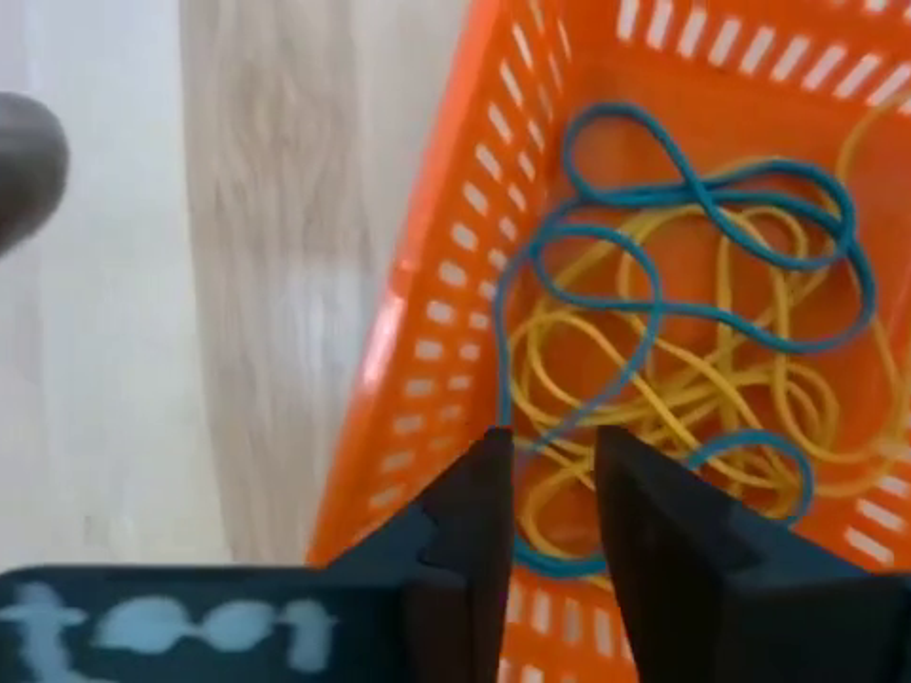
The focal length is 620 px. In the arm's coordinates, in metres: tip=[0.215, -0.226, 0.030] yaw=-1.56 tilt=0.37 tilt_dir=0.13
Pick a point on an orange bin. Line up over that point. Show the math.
Orange bin: pixel (758, 74)
Spot straight below the gripper: (554, 432)
Offset right in the image ≈ 0.046 m
Offset up in the image ≈ 0.082 m
Image right, in the arm's axes = (cos(yaw), sin(yaw)) = (cos(-1.56), sin(-1.56)) = (0.011, -1.000)
Image up, in the arm's axes = (-sin(yaw), cos(yaw)) = (1.000, 0.011)
Move = offset right × image right + offset up × image up = 0.046 × (0.011, -1.000) + 0.082 × (1.000, 0.011) = (0.083, -0.045) m
New position = tip + move = (0.215, -0.226) + (0.083, -0.045) = (0.298, -0.271) m
Distance to move = √(0.083² + (-0.045)²) = 0.094 m
Lined up before moving (within 0.02 m)? 0.094 ≥ 0.02, so no
